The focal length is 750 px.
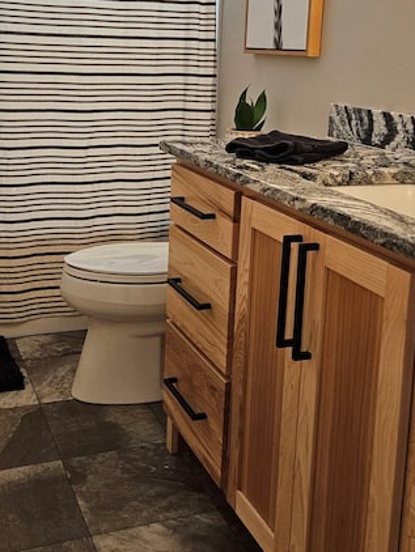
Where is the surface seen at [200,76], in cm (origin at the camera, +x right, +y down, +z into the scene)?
(-3, -81, 295)

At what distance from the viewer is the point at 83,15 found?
9.02ft

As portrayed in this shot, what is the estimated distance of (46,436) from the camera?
232cm

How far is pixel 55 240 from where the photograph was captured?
2.96 meters

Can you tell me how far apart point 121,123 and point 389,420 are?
203 cm

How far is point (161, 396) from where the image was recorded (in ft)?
8.48

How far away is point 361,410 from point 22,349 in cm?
193

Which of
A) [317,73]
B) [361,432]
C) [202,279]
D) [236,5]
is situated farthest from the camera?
[236,5]

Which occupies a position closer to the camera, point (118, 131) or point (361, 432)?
point (361, 432)

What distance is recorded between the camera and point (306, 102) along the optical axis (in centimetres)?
235

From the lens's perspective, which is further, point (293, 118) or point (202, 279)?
point (293, 118)

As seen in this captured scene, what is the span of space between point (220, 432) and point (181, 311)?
1.17 ft

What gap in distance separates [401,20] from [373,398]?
113 centimetres

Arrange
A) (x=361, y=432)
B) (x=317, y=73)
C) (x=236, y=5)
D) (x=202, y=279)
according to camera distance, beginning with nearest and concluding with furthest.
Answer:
(x=361, y=432), (x=202, y=279), (x=317, y=73), (x=236, y=5)

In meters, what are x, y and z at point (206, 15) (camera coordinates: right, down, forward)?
(0.00, -1.04, 2.88)

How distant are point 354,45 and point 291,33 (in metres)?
0.30

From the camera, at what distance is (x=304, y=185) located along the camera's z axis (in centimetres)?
150

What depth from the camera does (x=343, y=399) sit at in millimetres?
1308

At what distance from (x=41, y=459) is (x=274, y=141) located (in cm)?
113

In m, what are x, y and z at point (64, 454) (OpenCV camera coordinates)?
(-0.41, 0.51, 2.22)

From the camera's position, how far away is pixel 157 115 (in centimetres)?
296

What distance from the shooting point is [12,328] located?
303cm

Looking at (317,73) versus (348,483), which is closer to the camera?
(348,483)
